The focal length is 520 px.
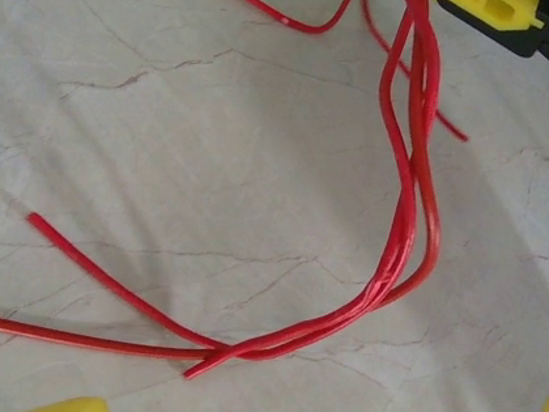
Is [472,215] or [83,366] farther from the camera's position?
[472,215]

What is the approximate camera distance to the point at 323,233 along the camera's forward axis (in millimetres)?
200

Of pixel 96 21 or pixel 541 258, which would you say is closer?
pixel 96 21

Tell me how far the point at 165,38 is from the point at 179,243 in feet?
0.24

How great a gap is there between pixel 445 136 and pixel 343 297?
0.393ft

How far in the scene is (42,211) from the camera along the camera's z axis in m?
0.15

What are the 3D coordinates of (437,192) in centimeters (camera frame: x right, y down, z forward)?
(8.1, -0.6, 24.8)

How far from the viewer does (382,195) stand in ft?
0.74

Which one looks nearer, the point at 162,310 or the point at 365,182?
the point at 162,310

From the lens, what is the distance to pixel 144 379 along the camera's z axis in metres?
0.15

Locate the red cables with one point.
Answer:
(413, 204)

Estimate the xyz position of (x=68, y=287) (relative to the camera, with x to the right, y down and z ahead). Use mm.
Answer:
(-56, 22, 145)

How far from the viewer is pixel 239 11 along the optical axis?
0.695 ft

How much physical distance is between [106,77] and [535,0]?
13.3cm

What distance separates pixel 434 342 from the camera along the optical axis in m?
0.22

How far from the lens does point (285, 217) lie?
0.19 m

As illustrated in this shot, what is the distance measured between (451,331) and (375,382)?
5.4cm

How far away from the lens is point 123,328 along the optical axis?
0.15 m
